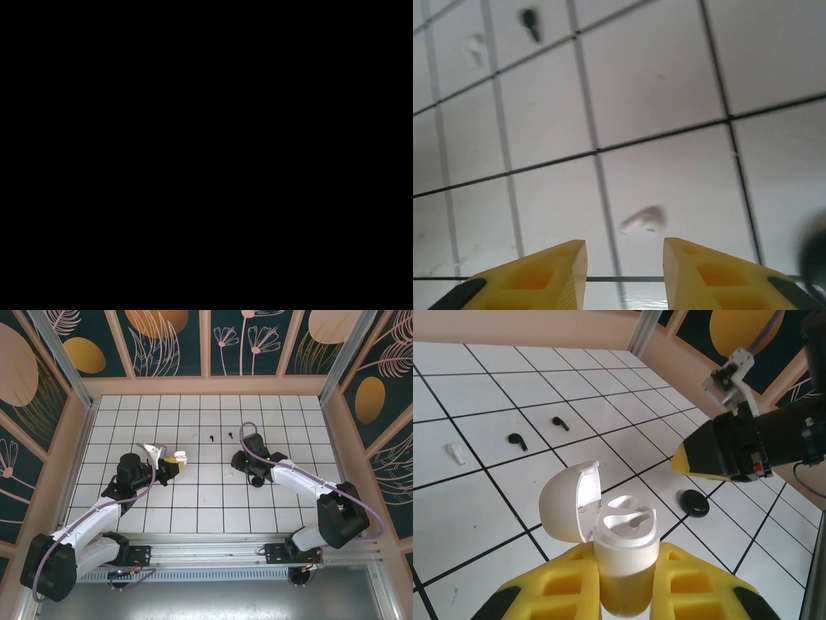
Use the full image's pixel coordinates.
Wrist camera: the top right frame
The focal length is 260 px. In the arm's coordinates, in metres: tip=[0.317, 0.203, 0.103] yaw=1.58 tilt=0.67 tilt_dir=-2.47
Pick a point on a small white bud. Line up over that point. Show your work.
Small white bud: pixel (644, 220)
Where the gripper would land: (682, 212)
Gap right in the picture: about -0.028 m
Gap up in the picture: about -0.007 m
Picture right, in the arm's axes = (cos(yaw), sin(yaw)) = (cos(1.58), sin(1.58)) = (-0.009, 1.000)
Picture up, in the arm's axes = (-sin(yaw), cos(yaw)) = (-1.000, -0.009)
Move = gap right * picture right + gap up * picture up = -0.028 * (-0.009, 1.000) + (-0.007) * (-1.000, -0.009) = (0.007, -0.028) m
Goal = tip + move = (0.317, 0.203) + (0.007, -0.028) = (0.324, 0.175) m
Length of the move = sqrt(0.007^2 + (-0.028)^2) = 0.029 m
Lined up before the move (within 0.02 m)? 0.029 >= 0.02, so no
